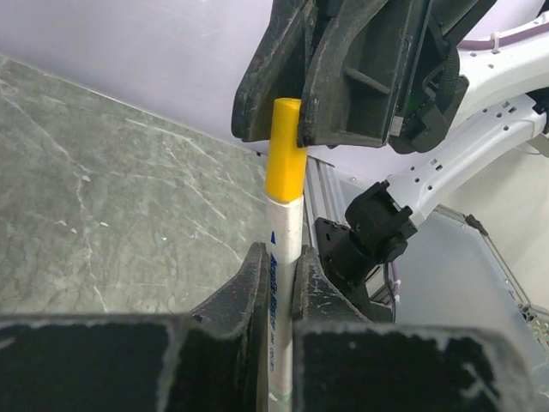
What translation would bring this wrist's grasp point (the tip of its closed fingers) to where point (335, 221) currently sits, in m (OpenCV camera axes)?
(0.098, 0.008, 0.471)

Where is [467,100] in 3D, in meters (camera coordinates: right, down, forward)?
(0.164, -0.090, 0.302)

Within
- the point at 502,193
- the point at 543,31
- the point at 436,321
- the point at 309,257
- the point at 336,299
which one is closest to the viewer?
the point at 336,299

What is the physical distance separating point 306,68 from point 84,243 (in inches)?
14.45

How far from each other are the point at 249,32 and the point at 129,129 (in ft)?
0.800

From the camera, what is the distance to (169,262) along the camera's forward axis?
0.436m

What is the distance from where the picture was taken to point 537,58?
1.041 feet

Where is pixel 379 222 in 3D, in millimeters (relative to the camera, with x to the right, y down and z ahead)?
(131, 21, 451)

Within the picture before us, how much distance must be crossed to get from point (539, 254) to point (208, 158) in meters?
1.178

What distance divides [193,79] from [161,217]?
290mm

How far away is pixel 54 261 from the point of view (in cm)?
37.9

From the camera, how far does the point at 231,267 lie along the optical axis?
0.472 metres

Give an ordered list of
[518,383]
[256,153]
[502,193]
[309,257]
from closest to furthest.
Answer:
[518,383] → [309,257] → [256,153] → [502,193]

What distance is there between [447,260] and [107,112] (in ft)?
2.235

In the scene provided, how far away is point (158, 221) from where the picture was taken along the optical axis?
1.554 ft

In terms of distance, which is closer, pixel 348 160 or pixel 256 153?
pixel 256 153

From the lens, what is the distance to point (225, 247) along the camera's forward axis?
49.1cm

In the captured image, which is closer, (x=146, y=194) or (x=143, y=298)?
(x=143, y=298)

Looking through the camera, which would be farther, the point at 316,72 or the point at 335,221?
the point at 335,221

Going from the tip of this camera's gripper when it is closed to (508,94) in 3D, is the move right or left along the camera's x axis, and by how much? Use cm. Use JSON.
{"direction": "right", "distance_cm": 21.3}

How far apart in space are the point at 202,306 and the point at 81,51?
669 millimetres

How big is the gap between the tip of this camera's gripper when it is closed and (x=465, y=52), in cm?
27.5

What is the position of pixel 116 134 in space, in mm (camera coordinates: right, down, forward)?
(-228, -104, 556)

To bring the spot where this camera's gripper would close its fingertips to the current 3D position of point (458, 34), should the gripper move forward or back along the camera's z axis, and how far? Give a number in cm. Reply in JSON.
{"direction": "forward", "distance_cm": 10.5}

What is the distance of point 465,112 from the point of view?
1.018 ft

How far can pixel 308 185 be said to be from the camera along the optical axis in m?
0.690

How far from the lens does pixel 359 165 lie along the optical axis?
793 mm
